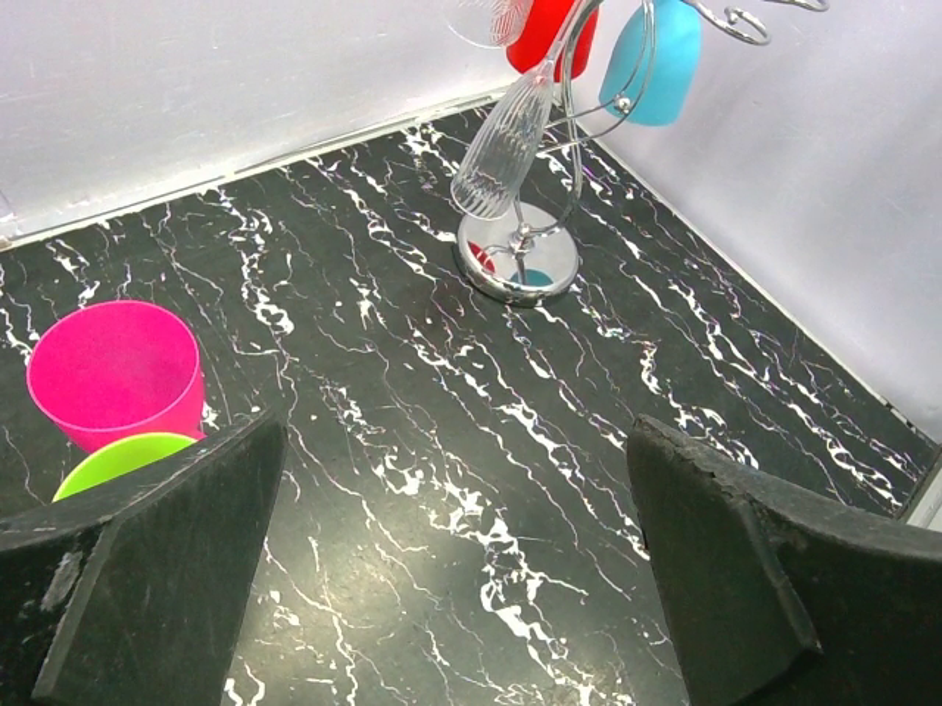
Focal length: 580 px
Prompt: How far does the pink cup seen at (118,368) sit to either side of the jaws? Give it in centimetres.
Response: 21.5 cm left, roughly.

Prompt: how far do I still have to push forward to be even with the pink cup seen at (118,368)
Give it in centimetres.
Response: Approximately 14.4 cm.

